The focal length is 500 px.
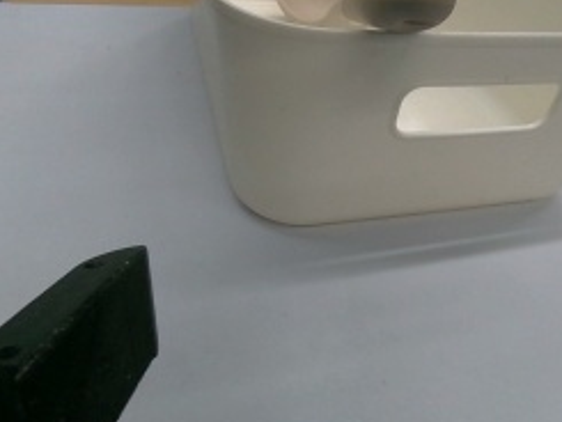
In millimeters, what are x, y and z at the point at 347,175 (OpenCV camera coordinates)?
(28, -15, 206)

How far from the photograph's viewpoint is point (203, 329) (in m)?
0.19

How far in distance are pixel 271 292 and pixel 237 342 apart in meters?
0.03

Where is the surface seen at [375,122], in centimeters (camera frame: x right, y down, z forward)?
(3.5, -3.3, 18.6)

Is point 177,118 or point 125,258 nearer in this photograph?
point 125,258

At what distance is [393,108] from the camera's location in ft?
0.60

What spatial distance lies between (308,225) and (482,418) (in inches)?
4.24

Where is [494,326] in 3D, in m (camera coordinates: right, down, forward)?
(0.087, 0.047, 0.195)

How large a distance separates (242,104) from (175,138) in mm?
94

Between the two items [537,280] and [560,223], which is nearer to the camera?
[537,280]

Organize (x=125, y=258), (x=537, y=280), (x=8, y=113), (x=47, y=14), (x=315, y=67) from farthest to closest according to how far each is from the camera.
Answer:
(x=47, y=14) > (x=8, y=113) > (x=537, y=280) > (x=315, y=67) > (x=125, y=258)

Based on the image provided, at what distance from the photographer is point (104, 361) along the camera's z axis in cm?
7.9

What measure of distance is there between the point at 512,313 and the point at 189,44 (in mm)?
271

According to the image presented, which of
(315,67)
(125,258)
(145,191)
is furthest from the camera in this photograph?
(145,191)

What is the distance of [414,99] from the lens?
0.32 metres

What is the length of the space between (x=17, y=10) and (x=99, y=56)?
0.09 m

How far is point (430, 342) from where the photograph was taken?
0.617 ft

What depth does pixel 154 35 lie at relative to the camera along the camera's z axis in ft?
1.18

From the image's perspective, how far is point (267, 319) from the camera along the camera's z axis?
0.631 feet

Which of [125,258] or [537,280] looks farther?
[537,280]

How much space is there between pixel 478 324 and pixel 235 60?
0.455 feet

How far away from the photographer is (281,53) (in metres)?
0.17

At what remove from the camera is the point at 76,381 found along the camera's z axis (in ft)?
0.23
